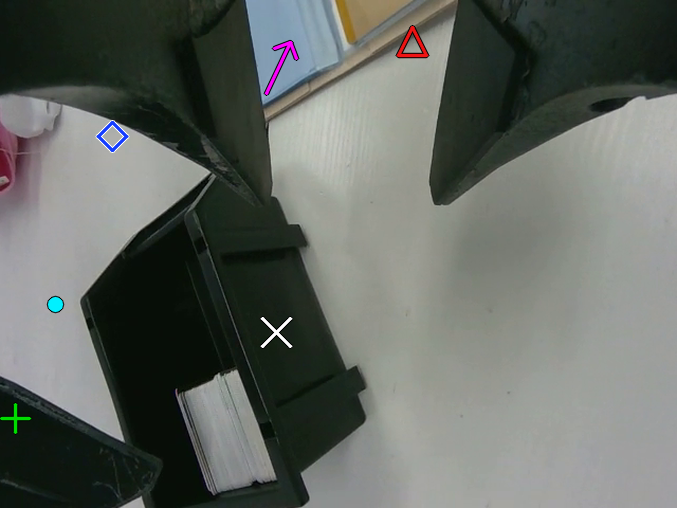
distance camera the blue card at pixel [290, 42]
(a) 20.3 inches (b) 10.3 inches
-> b
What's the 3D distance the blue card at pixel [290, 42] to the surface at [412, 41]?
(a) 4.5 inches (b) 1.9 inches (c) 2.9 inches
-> c
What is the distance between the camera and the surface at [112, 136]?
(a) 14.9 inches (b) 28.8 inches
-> a
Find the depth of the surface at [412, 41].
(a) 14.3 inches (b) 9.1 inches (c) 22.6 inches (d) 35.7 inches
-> b
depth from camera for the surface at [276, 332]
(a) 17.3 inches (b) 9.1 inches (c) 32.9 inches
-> b
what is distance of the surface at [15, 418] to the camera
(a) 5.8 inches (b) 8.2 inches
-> a
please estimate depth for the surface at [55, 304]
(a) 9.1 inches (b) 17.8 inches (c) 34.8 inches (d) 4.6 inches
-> b
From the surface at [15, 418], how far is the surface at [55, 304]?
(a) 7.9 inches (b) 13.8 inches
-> b
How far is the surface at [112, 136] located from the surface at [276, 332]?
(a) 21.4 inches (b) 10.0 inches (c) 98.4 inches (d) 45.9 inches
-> b
